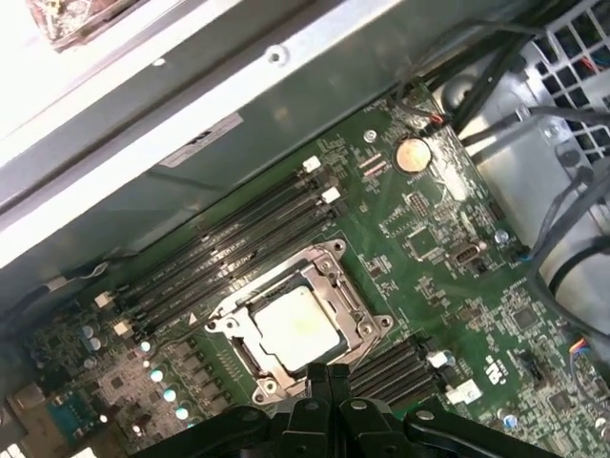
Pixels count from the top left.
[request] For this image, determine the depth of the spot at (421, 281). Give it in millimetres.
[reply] 233mm
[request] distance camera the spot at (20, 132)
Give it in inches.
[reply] 10.1in
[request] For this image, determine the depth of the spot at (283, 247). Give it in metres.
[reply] 0.232m
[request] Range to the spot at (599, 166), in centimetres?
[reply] 22.4cm
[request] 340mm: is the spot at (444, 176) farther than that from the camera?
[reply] No
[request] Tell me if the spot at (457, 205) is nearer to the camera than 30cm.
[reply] Yes
